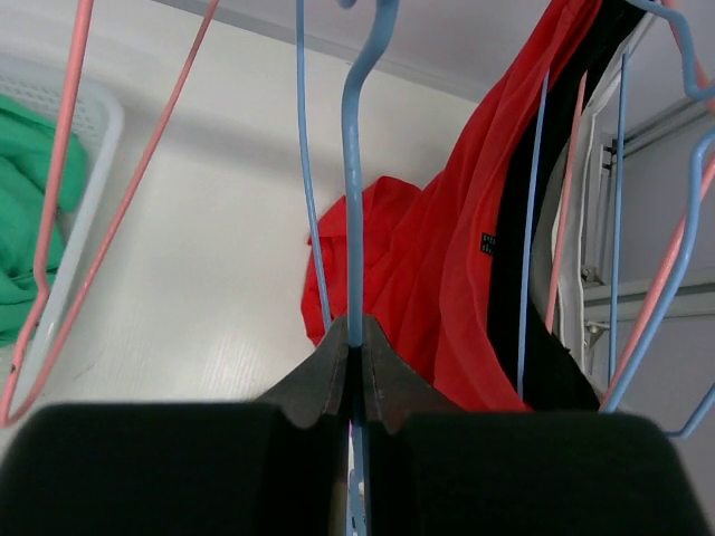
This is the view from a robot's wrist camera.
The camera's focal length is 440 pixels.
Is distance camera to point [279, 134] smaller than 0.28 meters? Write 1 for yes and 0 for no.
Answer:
0
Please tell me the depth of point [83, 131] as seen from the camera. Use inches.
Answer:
About 18.8 inches
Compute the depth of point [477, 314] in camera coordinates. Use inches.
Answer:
About 11.6 inches
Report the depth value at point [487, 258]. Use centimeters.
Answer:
About 32.4 centimeters
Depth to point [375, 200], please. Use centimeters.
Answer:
About 55.0 centimeters
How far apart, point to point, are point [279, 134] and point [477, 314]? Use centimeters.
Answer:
About 38.7 centimeters
